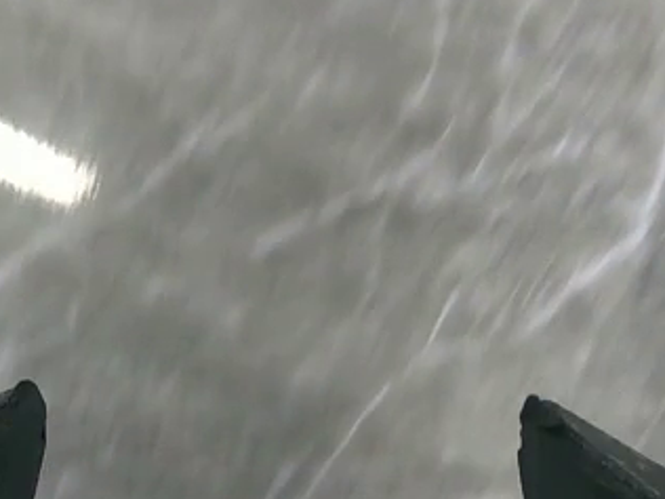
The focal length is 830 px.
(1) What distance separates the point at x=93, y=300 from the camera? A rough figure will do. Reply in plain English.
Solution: It's roughly 29 centimetres from the lens.
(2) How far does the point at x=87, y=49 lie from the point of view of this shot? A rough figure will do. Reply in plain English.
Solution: The camera is 29 centimetres from the point at x=87, y=49.
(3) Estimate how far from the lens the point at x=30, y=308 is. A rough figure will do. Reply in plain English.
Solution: It's roughly 29 centimetres from the lens.
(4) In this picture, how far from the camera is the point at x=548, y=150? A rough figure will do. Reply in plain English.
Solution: The camera is 36 centimetres from the point at x=548, y=150.
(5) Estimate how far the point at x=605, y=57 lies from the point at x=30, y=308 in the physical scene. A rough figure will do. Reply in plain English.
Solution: Somewhere around 27 centimetres.
